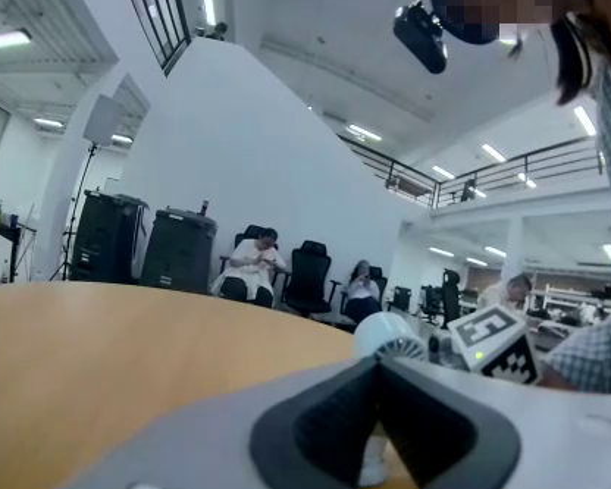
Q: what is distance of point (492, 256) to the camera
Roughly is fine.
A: Approx. 16 feet
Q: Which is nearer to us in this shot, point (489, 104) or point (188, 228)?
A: Point (188, 228)
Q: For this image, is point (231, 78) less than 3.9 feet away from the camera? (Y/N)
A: N
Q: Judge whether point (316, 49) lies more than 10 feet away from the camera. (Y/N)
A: Y
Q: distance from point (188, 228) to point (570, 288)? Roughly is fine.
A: Approx. 27 feet
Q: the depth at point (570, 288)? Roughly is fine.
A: Approx. 10 feet
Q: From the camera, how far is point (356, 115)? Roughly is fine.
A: Approx. 19 feet
